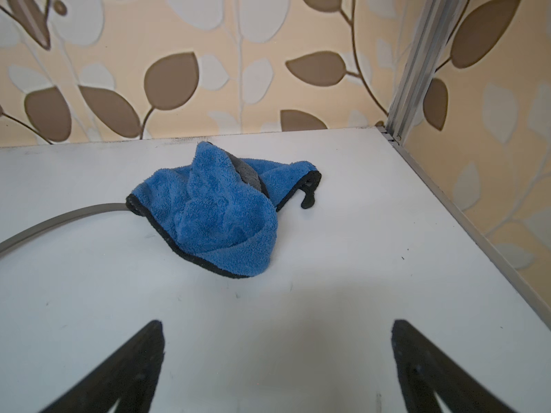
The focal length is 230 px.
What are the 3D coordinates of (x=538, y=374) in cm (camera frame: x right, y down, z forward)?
(20.8, 12.5, 18.6)

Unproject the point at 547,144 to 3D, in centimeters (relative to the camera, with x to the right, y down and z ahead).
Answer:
(29.7, -6.3, 25.1)

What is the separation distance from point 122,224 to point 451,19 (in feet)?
1.798

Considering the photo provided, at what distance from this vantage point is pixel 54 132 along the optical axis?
42.3 centimetres

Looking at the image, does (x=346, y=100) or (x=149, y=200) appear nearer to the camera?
(x=149, y=200)

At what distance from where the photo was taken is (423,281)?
23.8 centimetres

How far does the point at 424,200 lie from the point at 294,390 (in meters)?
0.272

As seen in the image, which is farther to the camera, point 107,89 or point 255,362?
point 107,89

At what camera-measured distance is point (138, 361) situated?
0.083 m

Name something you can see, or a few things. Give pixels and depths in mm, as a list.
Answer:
- rag [219,210]: 251 mm
- sickle blade [47,229]: 279 mm

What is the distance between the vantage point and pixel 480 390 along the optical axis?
6.3 cm

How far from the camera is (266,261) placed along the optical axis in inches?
9.35

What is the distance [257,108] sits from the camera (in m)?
0.442

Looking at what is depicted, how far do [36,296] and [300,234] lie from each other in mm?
269

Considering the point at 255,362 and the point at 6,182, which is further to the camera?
the point at 6,182

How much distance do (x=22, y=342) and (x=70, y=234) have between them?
11.3cm

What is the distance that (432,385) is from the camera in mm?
73

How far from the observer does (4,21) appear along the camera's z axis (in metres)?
0.323
